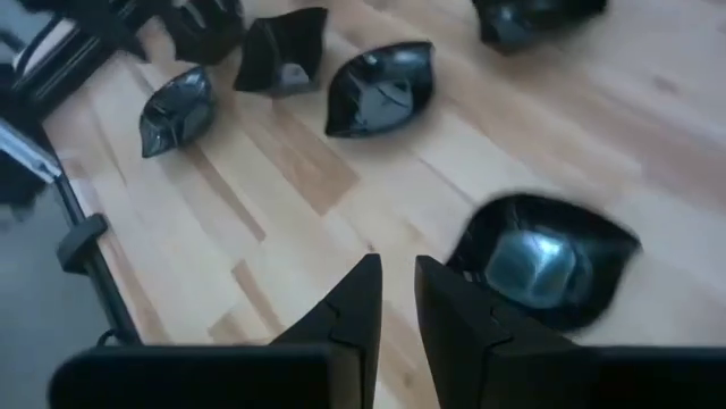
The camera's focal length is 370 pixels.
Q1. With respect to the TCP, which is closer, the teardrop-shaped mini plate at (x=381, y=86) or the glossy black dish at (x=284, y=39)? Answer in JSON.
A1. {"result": "teardrop-shaped mini plate"}

